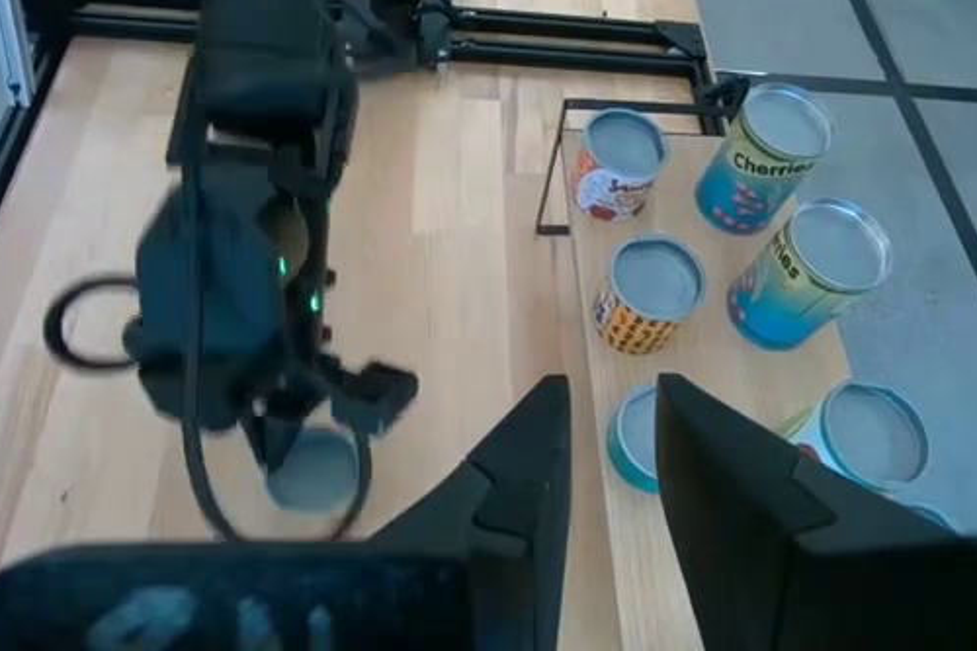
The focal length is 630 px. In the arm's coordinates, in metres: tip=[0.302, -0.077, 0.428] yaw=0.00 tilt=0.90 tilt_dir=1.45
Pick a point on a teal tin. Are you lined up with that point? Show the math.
Teal tin: pixel (634, 425)
Going straight down, the gripper lands at: (475, 608)
Offset right in the image ~ 0.083 m
Offset up in the image ~ 0.090 m
Image right, in the arm's axes = (cos(yaw), sin(yaw)) = (cos(0.00), sin(0.00)) = (1.000, 0.000)
Image up, in the arm's axes = (-sin(yaw), cos(yaw)) = (0.000, 1.000)
Move = offset right * image right + offset up * image up = 0.083 * (1.000, 0.000) + 0.090 * (0.000, 1.000) = (0.083, 0.090) m
New position = tip + move = (0.302, -0.077) + (0.083, 0.090) = (0.385, 0.013) m
Length of the move = sqrt(0.083**2 + 0.090**2) = 0.122 m
Lined up (within 0.02 m)? 0.122 >= 0.02, so no
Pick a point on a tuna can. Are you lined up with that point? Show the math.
Tuna can: pixel (620, 161)
Going straight down, the gripper lands at: (475, 608)
Offset right in the image ~ 0.078 m
Offset up in the image ~ 0.279 m
Image right, in the arm's axes = (cos(yaw), sin(yaw)) = (cos(0.00), sin(0.00)) = (1.000, 0.000)
Image up, in the arm's axes = (-sin(yaw), cos(yaw)) = (0.000, 1.000)
Move = offset right * image right + offset up * image up = 0.078 * (1.000, 0.000) + 0.279 * (0.000, 1.000) = (0.078, 0.279) m
New position = tip + move = (0.302, -0.077) + (0.078, 0.279) = (0.380, 0.202) m
Length of the move = sqrt(0.078**2 + 0.279**2) = 0.290 m
Lined up (within 0.02 m)? 0.290 >= 0.02, so no
